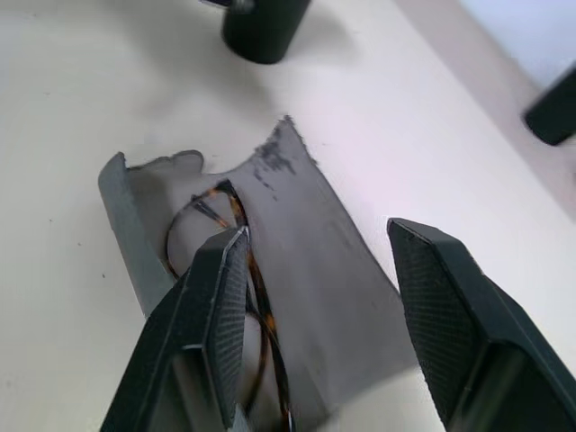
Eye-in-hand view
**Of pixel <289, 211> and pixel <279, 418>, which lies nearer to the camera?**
pixel <279, 418>

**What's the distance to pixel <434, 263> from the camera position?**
2.9 inches

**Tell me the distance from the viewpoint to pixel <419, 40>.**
17.7 inches

